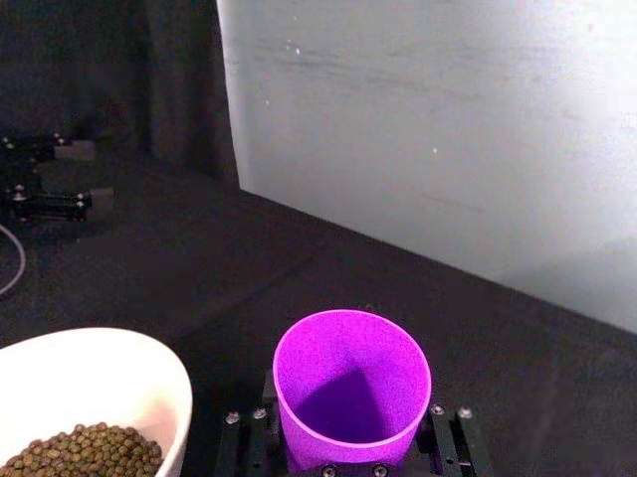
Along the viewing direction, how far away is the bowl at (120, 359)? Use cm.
Approximately 22.6 centimeters
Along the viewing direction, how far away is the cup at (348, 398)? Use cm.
Approximately 16.7 centimeters
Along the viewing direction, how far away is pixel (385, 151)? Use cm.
Approximately 75.6 centimeters
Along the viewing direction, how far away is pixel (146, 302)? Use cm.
Approximately 36.9 centimeters
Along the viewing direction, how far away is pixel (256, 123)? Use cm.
Approximately 92.6 centimeters
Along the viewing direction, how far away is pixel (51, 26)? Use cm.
Approximately 66.0 centimeters
